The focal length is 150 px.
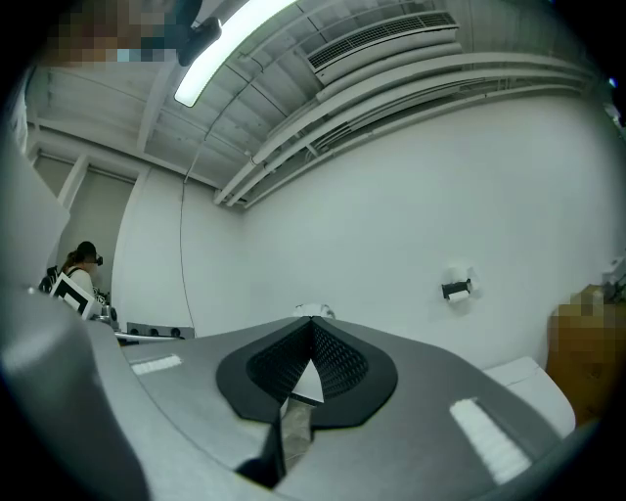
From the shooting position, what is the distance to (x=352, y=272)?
3.762 feet

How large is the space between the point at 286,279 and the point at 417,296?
1191 millimetres

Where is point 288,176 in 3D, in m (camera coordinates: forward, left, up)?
(1.650, 0.282, 0.823)

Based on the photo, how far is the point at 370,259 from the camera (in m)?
1.08

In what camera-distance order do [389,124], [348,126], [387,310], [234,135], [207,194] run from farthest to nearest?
[207,194], [234,135], [348,126], [389,124], [387,310]

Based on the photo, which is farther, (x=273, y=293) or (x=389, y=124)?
(x=273, y=293)

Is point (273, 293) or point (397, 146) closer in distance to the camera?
point (397, 146)

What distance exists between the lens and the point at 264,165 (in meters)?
1.51

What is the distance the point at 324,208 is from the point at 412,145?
99.5cm

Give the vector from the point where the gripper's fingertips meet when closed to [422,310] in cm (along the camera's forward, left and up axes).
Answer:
(71.2, -75.0, -38.3)

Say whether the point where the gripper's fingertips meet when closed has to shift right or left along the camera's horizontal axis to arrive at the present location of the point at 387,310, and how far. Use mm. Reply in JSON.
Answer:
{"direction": "right", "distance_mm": 552}

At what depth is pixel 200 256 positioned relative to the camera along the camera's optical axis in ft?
5.30

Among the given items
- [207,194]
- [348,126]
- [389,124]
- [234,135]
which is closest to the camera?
[389,124]

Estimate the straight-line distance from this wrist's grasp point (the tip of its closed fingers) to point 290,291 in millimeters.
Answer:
1433

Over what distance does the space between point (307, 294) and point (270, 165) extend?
1397 mm

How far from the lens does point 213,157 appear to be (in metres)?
1.56

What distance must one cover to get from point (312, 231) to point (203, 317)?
1642 mm

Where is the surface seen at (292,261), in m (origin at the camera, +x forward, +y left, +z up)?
(1.511, 0.195, -0.162)

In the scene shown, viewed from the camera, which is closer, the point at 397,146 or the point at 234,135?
the point at 397,146

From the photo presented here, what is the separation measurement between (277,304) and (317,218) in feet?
3.32

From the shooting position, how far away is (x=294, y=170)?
5.272ft

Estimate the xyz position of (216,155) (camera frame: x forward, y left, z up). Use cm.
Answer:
(155.3, 123.7, 118.3)

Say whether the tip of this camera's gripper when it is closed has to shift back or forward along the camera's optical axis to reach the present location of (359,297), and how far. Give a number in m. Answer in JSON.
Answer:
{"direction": "forward", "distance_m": 0.977}

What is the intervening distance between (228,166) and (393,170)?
2.03 meters

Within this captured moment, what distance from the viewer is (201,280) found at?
1.56m

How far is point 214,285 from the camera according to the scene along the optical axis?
1.68m

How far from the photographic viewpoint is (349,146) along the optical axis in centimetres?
135.0
